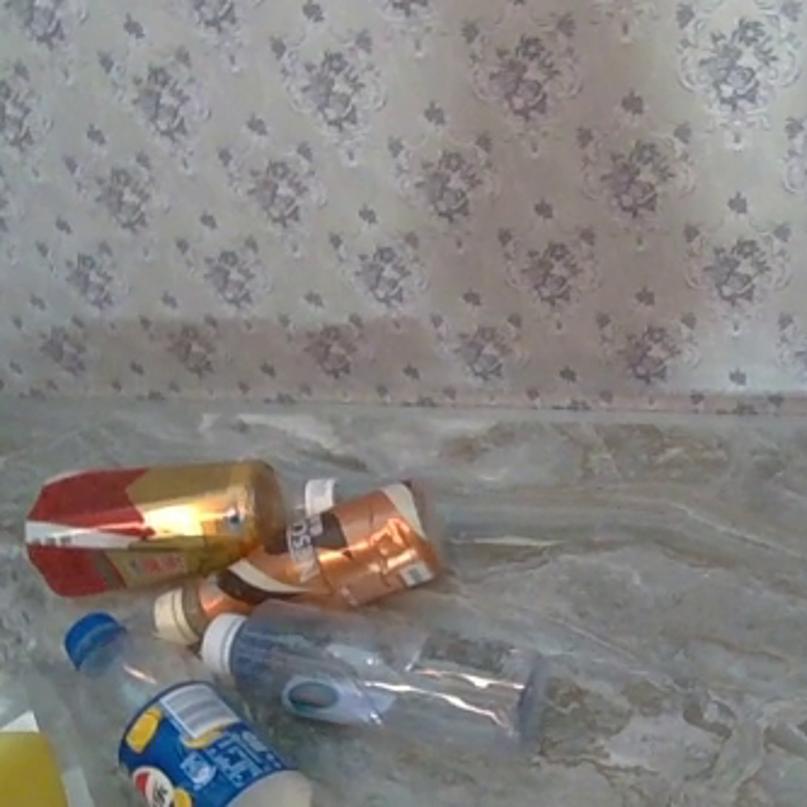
Operator: If the image were spun half a turn in its own plane, would the copper-coloured bottle at pixel <340, 546> lie to the right or left of the blue-and-yellow label at pixel <207, 762>?
Robot: Left
Operator: If the copper-coloured bottle at pixel <340, 546> and the blue-and-yellow label at pixel <207, 762> traded places, would the copper-coloured bottle at pixel <340, 546> then be on the left or right of the blue-and-yellow label at pixel <207, 762> in the photo?
Robot: Left
Operator: Cropping away the upper part of the picture bit by bit, which of the copper-coloured bottle at pixel <340, 546> or the pale blue label at pixel <318, 694> is the last to remain?
Robot: The pale blue label
Operator: In pixel coordinates with the origin at the top-left and y increasing downward, which has the smaller y value: the copper-coloured bottle at pixel <340, 546> or the blue-and-yellow label at pixel <207, 762>?
Robot: The copper-coloured bottle
